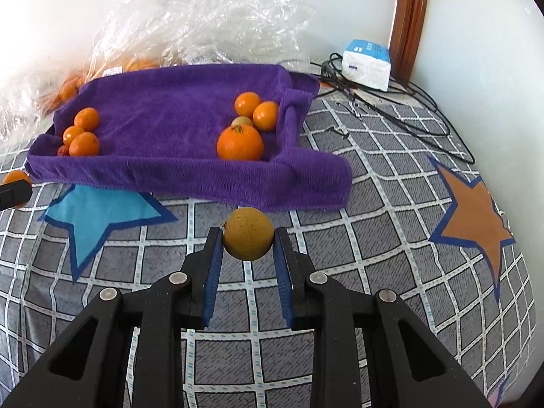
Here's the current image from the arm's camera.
Q1. I want to know how far the dull yellow-brown fruit at (248, 232) is from the camera. Give it in inches.
A1. 4.3

Q2. Would the dull yellow-brown fruit at (248, 232) make it through a 2 in-wide passage? True or false?
A2. True.

Q3. Give me the range from the camera to the purple towel. Give it in inches.
A3. 10.8

